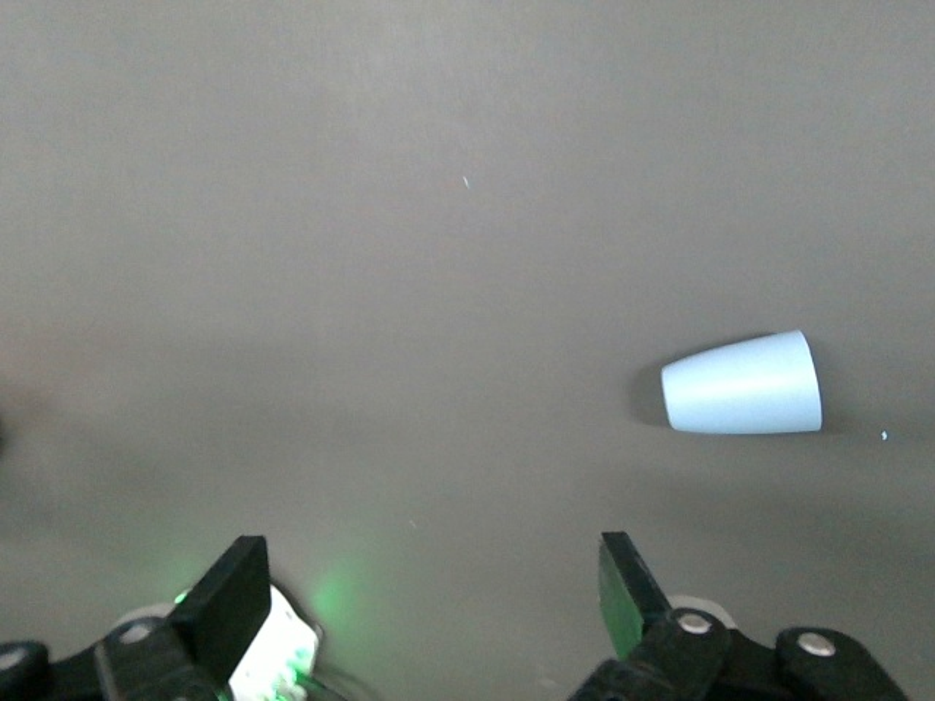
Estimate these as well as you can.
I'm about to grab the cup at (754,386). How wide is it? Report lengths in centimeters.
About 7.2 centimeters.

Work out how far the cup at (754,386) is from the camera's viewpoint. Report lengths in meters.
About 0.415 meters.

